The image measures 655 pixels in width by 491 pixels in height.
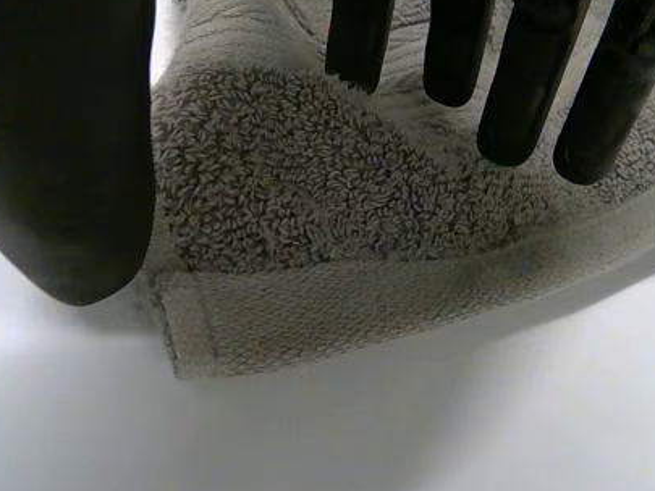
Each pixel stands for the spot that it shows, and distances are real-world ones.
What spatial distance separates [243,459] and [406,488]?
3.0cm

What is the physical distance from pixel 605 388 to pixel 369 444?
0.186 ft

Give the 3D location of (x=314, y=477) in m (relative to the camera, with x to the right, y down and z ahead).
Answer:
(-0.002, 0.041, 0.114)

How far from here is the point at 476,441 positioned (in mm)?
122

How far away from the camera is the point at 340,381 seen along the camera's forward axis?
124 mm

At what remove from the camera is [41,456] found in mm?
107

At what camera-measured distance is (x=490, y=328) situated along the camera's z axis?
13.8cm

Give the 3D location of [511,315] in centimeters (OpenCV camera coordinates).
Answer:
(4.1, 1.6, 14.1)

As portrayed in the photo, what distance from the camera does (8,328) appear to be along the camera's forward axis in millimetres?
120

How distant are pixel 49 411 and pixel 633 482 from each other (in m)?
0.111

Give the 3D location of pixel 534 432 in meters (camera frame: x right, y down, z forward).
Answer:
(0.042, 0.038, 0.126)

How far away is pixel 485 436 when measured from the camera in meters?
0.123

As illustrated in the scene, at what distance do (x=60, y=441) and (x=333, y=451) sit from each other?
4.7 cm

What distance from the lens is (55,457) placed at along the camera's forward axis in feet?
0.352

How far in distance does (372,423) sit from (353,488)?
0.013 meters

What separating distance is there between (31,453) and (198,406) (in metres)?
0.028

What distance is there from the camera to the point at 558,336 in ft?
0.467

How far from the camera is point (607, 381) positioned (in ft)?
0.454
